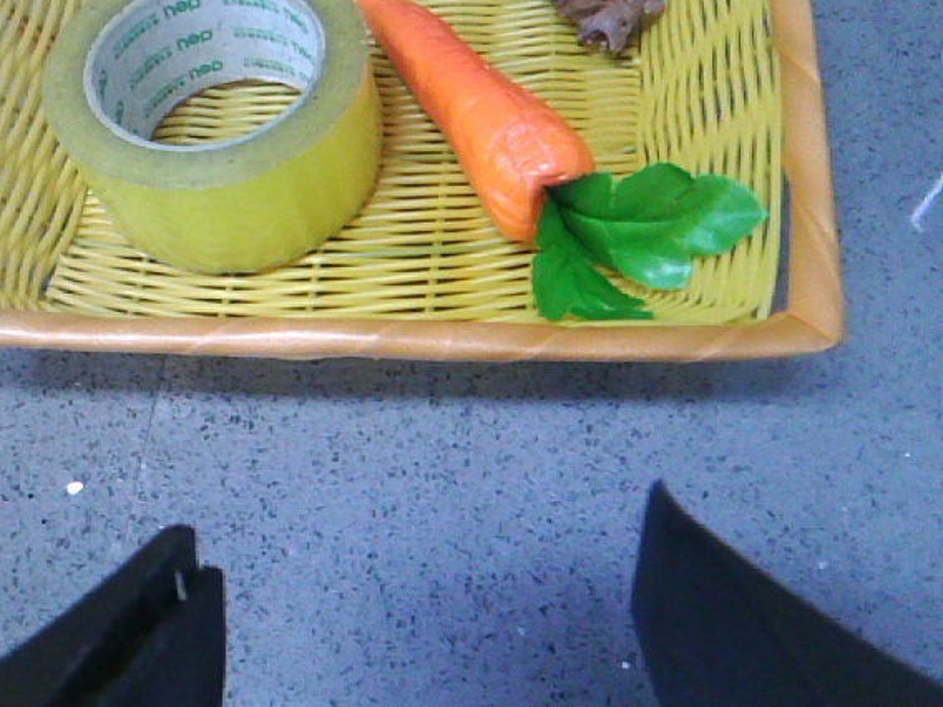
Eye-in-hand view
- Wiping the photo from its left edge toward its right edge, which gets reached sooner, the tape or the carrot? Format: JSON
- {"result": "the tape"}
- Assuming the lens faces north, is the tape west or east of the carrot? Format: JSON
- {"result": "west"}
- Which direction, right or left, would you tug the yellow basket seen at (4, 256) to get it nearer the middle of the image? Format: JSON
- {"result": "right"}
